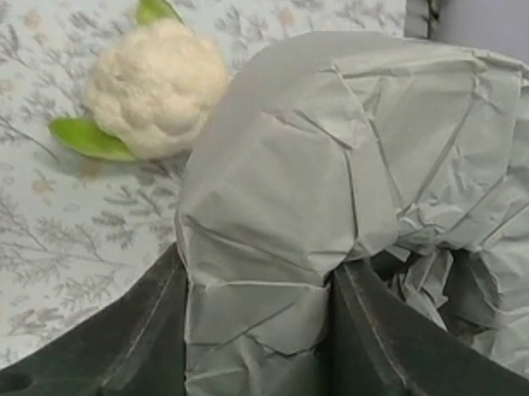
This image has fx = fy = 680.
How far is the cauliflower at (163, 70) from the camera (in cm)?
51.4
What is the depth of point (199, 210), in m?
0.12
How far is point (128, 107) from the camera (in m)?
0.49
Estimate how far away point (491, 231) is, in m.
0.13
